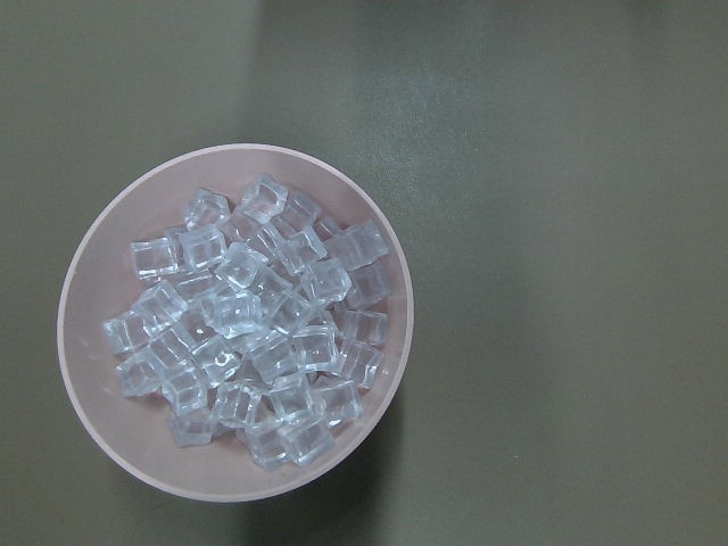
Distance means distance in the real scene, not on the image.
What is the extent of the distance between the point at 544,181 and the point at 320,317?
0.205m

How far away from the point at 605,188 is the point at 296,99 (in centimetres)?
25.2

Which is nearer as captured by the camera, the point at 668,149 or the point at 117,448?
the point at 117,448

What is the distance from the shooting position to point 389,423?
1.212ft

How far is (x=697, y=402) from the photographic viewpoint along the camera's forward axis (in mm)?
363

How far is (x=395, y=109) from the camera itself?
16.60 inches

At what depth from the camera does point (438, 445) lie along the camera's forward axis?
364mm

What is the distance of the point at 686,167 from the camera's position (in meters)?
0.400

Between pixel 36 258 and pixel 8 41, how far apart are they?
0.203 meters

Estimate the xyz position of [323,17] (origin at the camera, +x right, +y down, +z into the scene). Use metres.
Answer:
(-0.035, -0.214, 0.444)

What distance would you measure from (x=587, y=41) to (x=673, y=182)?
0.134 metres

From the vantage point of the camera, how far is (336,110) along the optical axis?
42.4 centimetres

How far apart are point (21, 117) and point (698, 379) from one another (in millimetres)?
562

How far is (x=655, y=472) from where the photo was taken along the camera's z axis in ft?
1.163

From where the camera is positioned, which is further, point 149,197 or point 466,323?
point 466,323

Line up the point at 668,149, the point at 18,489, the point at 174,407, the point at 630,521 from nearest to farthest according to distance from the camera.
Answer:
the point at 174,407 → the point at 630,521 → the point at 18,489 → the point at 668,149

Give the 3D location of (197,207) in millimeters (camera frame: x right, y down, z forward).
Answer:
(-109, -42, 343)

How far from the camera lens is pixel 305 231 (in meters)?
0.338

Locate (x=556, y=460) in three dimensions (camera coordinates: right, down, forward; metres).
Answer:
(0.131, 0.129, 0.359)

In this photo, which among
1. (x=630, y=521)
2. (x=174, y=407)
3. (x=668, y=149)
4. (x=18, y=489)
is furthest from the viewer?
(x=668, y=149)

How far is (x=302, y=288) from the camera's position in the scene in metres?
0.333

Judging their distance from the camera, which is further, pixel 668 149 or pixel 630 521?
pixel 668 149

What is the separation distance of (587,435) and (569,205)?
16.7 cm
